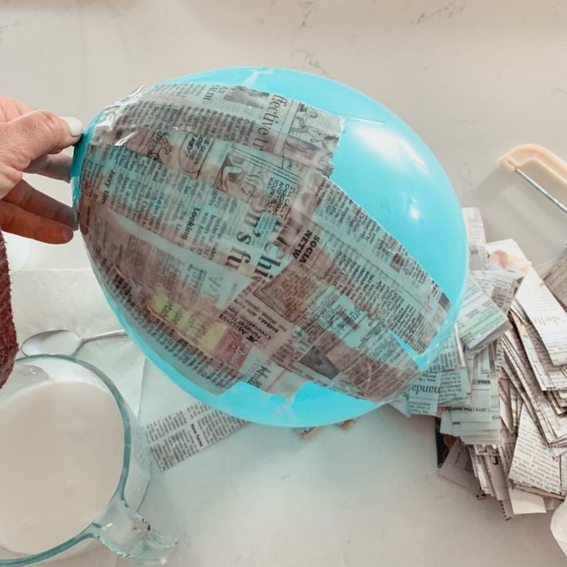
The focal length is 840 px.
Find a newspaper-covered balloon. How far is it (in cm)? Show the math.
Pixel: (270, 242)
Opposite edges: (88, 131), (440, 343)
Apparent size = sqrt((440 - 88)**2 + (343 - 131)**2) = 411 px
True size ~ 25.2 cm
Distance from the camera = focal length * true size / apparent size = 840 * 25.2 / 411 = 51.5 cm
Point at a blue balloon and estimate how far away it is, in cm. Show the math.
Pixel: (370, 185)
Opposite edges: (287, 425), (380, 105)
Apparent size = sqrt((380 - 287)**2 + (425 - 105)**2) = 333 px
True size ~ 21.5 cm
Distance from the camera = focal length * true size / apparent size = 840 * 21.5 / 333 = 54.2 cm
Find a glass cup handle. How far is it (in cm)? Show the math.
Pixel: (132, 535)
Opposite edges: (99, 517), (170, 558)
Apparent size = sqrt((170 - 99)**2 + (558 - 517)**2) = 82 px
True size ~ 5.9 cm
Distance from the camera = focal length * true size / apparent size = 840 * 5.9 / 82 = 60.4 cm
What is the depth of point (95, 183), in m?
0.526
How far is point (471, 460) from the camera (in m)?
0.698
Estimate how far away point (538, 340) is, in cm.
74.4
